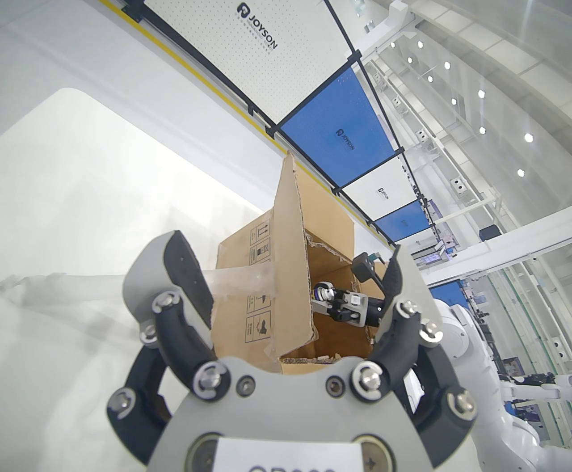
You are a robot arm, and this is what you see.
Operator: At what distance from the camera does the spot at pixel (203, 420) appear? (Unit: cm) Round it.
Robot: Estimated at 5 cm.
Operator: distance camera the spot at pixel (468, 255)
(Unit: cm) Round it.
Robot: 486 cm, roughly.
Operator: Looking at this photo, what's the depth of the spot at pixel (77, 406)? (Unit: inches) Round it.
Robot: I'd estimate 8 in.
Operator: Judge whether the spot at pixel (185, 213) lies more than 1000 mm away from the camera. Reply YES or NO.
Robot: NO
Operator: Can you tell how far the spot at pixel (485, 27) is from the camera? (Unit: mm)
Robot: 4053 mm, roughly.
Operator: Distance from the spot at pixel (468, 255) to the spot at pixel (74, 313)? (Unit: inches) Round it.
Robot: Looks like 253 in.
